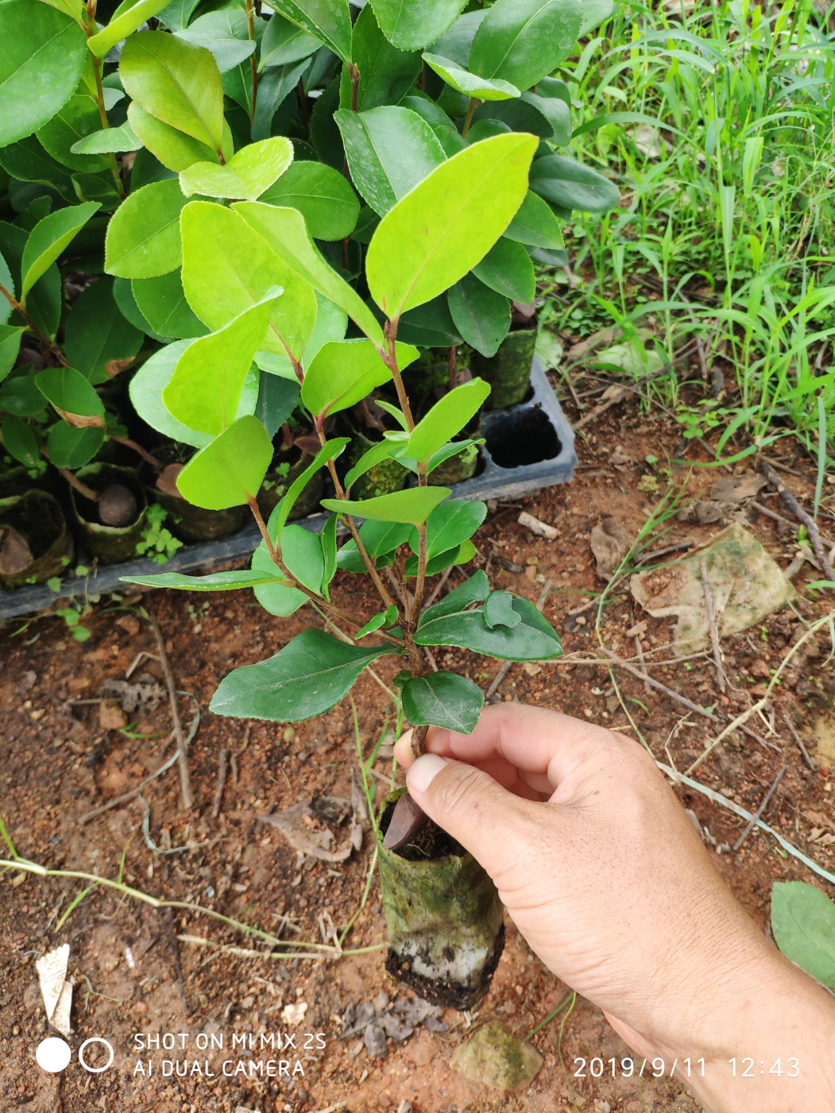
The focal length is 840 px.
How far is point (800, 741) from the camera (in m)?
0.466
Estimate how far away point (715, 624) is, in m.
0.504
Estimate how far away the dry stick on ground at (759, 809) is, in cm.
44.9
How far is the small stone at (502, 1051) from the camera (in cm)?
40.4
